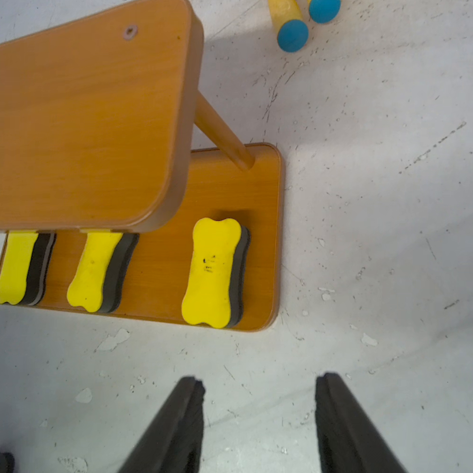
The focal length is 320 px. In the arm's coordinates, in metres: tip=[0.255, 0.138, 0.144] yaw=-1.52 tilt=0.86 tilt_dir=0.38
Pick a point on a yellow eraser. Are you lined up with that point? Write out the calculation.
Yellow eraser: at (212, 302)
Going straight down, the gripper lands at: (326, 358)
Error right in the image ≈ -0.070 m
Error up in the image ≈ 0.033 m
Image right, in the arm's axes = (cos(yaw), sin(yaw)) = (cos(-1.52), sin(-1.52)) = (0.051, -0.999)
Image up, in the arm's axes = (-sin(yaw), cos(yaw)) = (0.999, 0.051)
Move = error right * image right + error up * image up = -0.070 * (0.051, -0.999) + 0.033 * (0.999, 0.051) = (0.029, 0.072) m
Goal = tip + move = (0.255, 0.138) + (0.029, 0.072) = (0.284, 0.210) m
Length of the move = sqrt(0.029^2 + 0.072^2) = 0.078 m
Lined up (within 0.02 m)? 0.078 >= 0.02, so no
